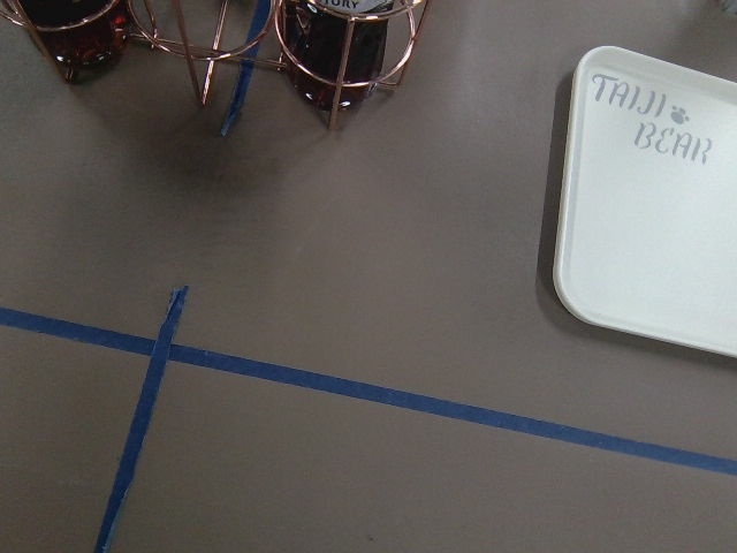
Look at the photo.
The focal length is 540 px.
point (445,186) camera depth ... 38 centimeters.
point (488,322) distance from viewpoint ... 36 centimeters.
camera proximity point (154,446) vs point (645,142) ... Point (154,446).
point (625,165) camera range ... 40 centimeters.
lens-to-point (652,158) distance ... 41 centimeters.
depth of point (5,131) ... 34 centimeters.
